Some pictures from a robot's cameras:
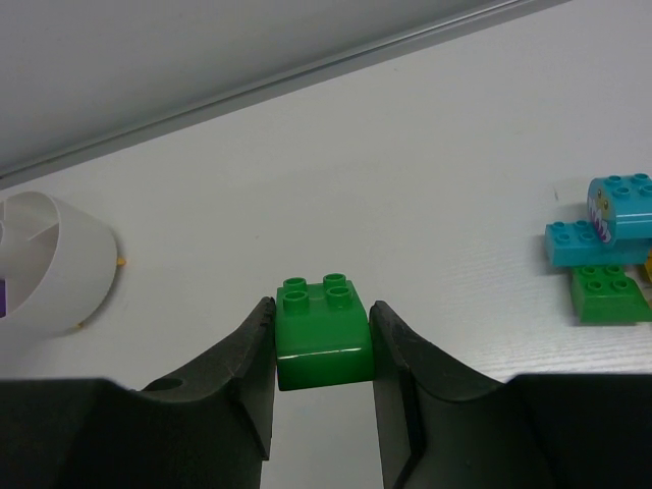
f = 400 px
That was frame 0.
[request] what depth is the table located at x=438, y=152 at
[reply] 39.8 cm
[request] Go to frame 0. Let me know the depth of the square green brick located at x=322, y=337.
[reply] 12.5 cm
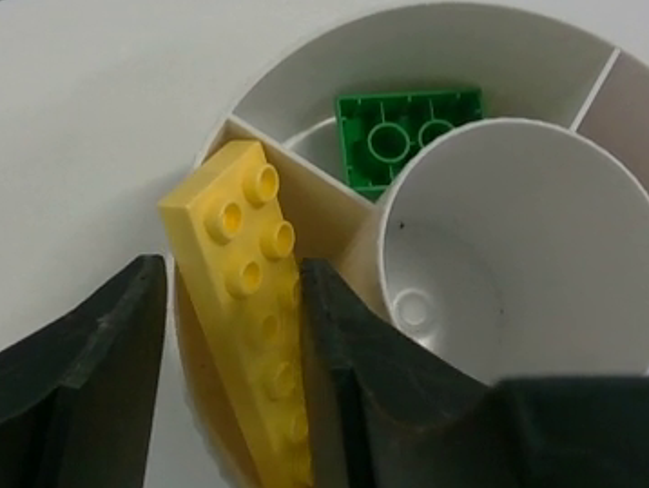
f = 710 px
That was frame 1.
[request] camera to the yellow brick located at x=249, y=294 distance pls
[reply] 15.7 cm
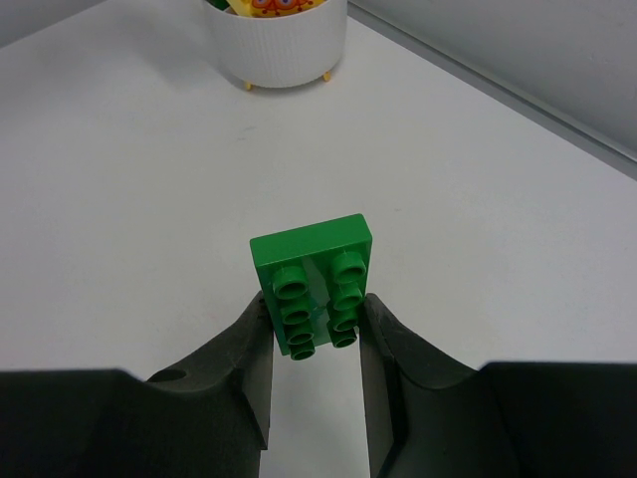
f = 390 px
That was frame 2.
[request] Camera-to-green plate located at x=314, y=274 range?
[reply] 10.7 cm
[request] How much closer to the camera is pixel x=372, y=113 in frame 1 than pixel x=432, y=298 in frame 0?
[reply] 12.8 cm
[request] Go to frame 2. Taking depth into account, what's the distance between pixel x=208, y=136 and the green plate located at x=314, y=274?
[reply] 34.6 cm
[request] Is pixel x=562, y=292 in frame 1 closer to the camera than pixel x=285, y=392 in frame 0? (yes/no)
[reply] Yes
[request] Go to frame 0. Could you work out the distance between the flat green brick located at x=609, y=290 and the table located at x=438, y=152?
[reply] 19.4 cm
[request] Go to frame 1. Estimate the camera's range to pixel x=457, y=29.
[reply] 19.4 cm
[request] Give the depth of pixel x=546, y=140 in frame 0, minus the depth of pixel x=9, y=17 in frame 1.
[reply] 10.2 cm
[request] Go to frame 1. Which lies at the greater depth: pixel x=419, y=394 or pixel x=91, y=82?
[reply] Pixel x=91, y=82
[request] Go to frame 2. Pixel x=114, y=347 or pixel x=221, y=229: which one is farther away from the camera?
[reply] Pixel x=221, y=229
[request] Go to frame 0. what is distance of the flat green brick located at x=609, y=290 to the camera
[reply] 27.8 cm
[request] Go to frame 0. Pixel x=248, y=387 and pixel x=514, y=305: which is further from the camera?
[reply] Pixel x=514, y=305
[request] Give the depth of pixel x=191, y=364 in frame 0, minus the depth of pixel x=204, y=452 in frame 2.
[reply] 2.9 cm
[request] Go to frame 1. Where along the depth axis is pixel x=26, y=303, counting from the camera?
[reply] 24.3 cm
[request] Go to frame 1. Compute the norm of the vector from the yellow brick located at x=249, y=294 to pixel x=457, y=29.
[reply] 9.5 cm
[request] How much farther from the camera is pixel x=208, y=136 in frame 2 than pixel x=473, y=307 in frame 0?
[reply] 7.1 cm
